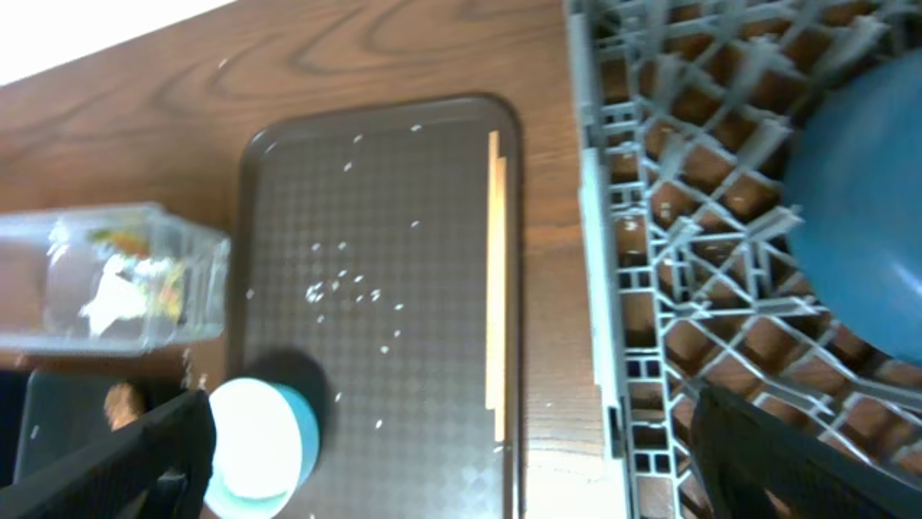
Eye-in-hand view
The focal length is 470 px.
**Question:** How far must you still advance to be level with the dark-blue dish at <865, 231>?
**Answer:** 161 mm

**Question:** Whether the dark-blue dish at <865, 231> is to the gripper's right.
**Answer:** yes

